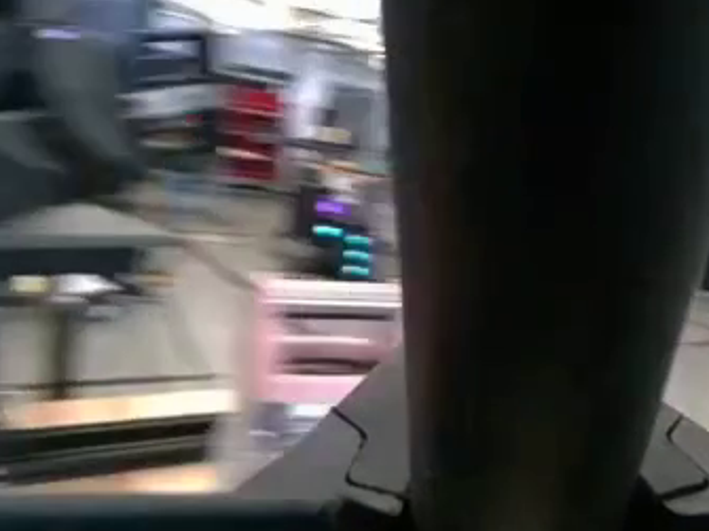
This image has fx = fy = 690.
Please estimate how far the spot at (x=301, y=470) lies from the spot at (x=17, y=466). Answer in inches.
27.2 inches

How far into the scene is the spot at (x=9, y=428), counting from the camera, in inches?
28.5 inches

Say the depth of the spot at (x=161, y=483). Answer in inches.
27.2 inches

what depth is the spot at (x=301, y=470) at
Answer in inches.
2.5 inches

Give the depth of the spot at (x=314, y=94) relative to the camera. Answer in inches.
178.8 inches

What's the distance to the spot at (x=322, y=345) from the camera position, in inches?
18.7 inches

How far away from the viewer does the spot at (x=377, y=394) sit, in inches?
3.1 inches

